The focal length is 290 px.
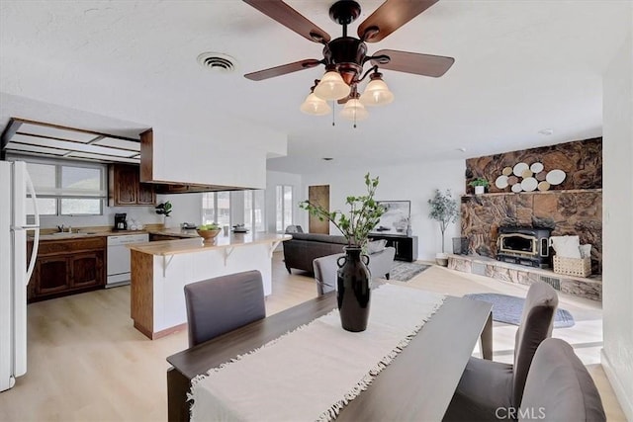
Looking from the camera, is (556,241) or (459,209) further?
(459,209)

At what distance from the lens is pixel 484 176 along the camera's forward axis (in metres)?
5.87

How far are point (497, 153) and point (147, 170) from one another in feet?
19.4

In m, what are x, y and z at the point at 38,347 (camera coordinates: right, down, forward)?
(-2.51, 1.23, 2.59)

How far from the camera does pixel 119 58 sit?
1.97 meters

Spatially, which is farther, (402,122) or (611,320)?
(402,122)

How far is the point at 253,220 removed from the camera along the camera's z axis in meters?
7.75

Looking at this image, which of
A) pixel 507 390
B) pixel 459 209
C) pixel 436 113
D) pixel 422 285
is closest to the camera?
pixel 507 390

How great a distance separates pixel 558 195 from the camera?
4.89 m

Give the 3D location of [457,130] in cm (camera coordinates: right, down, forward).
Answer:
(189, -108, 387)

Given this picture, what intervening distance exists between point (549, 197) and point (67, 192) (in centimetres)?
800

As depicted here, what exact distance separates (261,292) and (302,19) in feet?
4.59

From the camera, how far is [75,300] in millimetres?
3850

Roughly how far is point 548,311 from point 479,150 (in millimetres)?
4744

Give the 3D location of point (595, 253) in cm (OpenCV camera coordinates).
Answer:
(433, 66, 446)

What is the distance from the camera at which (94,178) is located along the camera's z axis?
4.82 meters

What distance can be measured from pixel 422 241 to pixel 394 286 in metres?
5.00

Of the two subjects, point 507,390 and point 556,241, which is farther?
point 556,241

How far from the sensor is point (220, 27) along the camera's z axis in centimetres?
165

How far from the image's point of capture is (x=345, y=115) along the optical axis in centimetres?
211

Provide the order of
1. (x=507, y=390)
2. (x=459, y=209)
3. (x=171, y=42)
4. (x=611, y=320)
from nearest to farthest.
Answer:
1. (x=507, y=390)
2. (x=171, y=42)
3. (x=611, y=320)
4. (x=459, y=209)

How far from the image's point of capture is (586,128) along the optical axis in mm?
3898

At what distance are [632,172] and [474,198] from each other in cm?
441
